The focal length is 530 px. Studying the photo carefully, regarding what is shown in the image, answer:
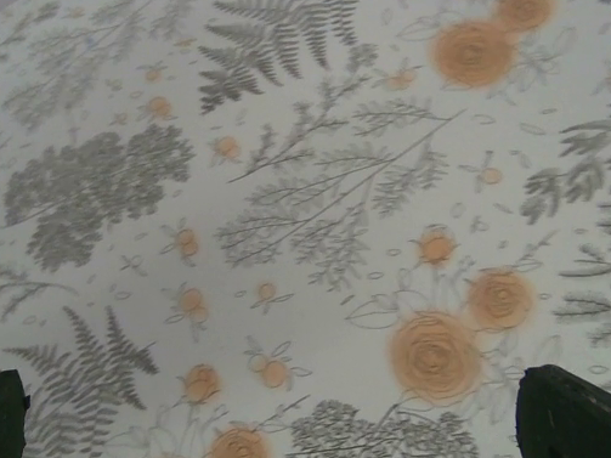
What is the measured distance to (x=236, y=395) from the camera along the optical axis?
0.867 feet

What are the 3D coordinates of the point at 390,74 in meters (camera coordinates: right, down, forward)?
(0.049, -0.091, 0.312)

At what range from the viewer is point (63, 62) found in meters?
0.36

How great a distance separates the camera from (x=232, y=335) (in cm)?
27.4

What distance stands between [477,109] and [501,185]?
4.6cm

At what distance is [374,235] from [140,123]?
16.6 cm

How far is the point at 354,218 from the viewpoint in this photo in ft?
0.94

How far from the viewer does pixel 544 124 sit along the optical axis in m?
0.29

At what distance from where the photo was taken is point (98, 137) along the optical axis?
33.1 cm

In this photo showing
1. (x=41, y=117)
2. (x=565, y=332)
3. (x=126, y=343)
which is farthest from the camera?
(x=41, y=117)

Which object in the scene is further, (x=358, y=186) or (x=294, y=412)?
(x=358, y=186)

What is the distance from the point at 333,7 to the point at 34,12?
0.761 feet

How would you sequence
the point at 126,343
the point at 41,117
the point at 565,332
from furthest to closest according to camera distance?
the point at 41,117
the point at 126,343
the point at 565,332

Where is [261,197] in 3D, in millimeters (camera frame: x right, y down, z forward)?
(-26, -18, 299)

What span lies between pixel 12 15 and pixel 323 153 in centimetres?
28.1

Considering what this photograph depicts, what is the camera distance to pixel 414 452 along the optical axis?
245 mm

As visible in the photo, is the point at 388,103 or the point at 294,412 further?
the point at 388,103

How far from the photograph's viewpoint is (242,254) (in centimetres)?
28.9

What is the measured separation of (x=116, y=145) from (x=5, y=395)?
264 millimetres

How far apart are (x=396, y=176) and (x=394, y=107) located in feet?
0.14

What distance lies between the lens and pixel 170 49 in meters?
0.35

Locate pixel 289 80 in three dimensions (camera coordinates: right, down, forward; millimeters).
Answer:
(-10, -92, 322)

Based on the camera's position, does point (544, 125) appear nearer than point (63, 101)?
Yes
